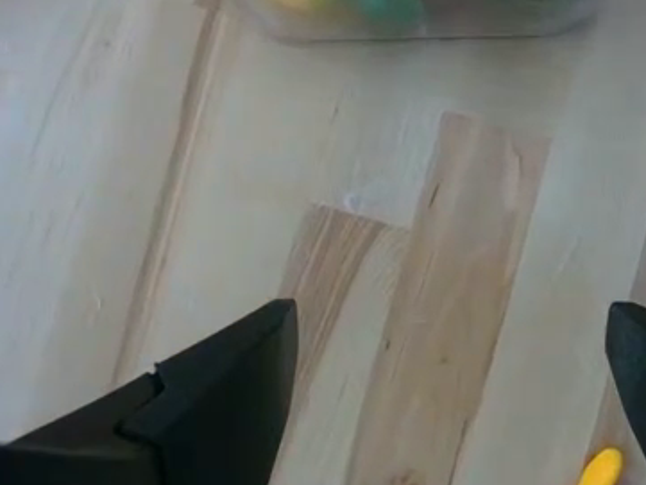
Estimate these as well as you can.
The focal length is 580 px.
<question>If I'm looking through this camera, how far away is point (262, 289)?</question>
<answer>23.6 centimetres</answer>
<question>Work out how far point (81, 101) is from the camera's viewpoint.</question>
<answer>25.1 centimetres</answer>
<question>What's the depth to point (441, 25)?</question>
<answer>21.5 centimetres</answer>
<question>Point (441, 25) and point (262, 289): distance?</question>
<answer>12.4 centimetres</answer>
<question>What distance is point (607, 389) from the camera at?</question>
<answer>20.9 centimetres</answer>
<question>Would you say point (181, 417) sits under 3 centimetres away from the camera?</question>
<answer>No</answer>
